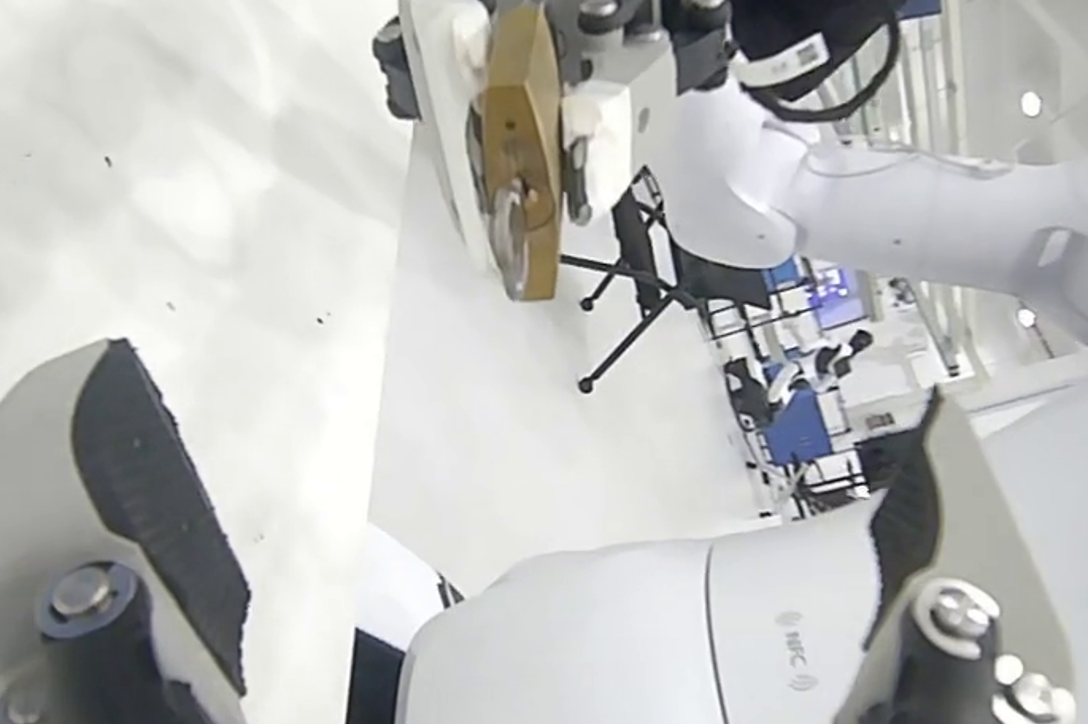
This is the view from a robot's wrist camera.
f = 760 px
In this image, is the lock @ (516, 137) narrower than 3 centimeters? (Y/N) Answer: Y.
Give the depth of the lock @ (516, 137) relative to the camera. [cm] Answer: 13.0 centimeters.
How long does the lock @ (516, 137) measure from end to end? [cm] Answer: 5.4 centimeters.
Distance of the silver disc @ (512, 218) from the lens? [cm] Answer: 13.8 centimeters.
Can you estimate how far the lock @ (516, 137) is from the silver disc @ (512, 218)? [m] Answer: 0.015 meters.
